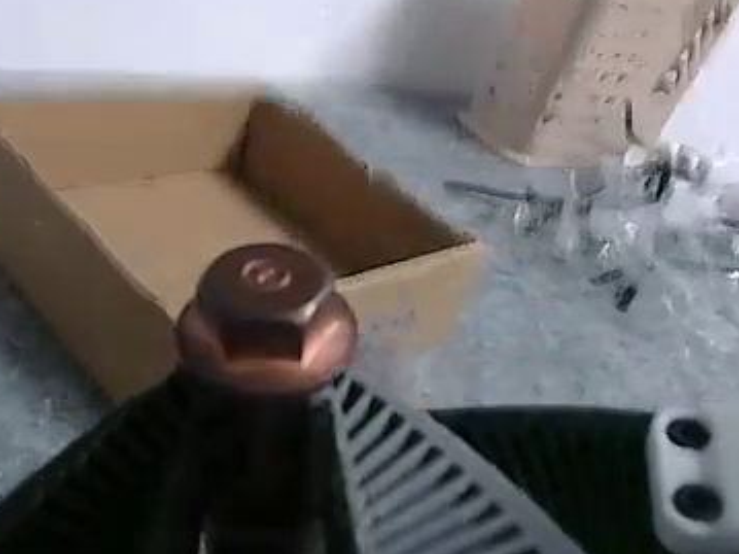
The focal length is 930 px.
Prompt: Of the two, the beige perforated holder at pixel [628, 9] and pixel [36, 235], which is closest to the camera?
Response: pixel [36, 235]

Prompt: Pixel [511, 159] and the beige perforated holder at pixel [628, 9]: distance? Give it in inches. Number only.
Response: 6

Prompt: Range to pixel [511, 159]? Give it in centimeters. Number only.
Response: 73

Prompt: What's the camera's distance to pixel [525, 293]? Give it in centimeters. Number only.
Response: 53

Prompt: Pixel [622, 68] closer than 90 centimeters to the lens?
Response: yes

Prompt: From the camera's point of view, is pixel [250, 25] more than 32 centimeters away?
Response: yes

